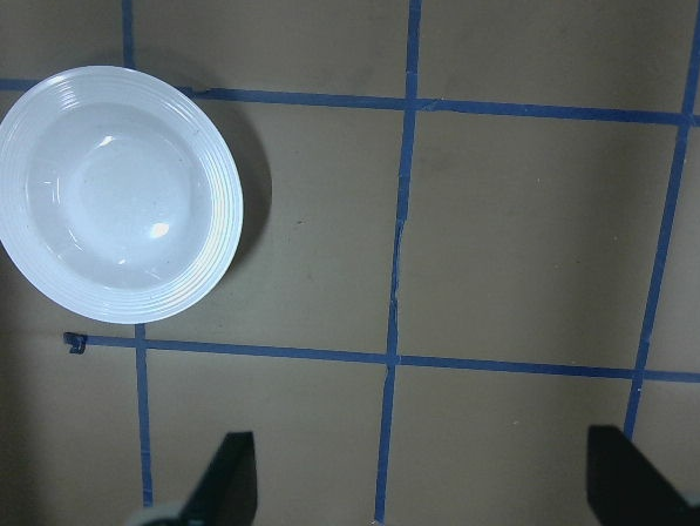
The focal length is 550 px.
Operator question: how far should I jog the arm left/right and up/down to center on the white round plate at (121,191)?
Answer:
Left by 0.246 metres, then up by 0.068 metres
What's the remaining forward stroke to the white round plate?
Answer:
Approximately 0.344 metres
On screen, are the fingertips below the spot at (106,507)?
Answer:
No
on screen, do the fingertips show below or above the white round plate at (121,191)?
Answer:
Below
